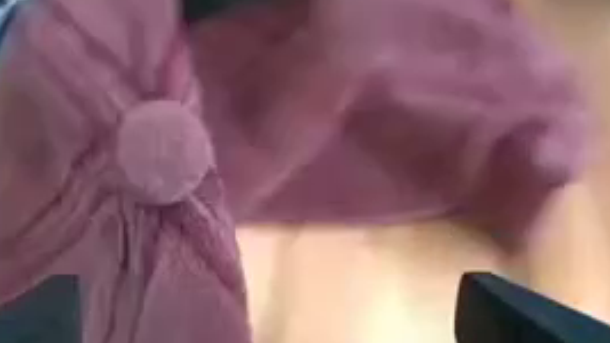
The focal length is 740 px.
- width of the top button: 1.8 centimeters
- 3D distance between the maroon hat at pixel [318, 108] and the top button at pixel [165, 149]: 22.7 centimeters
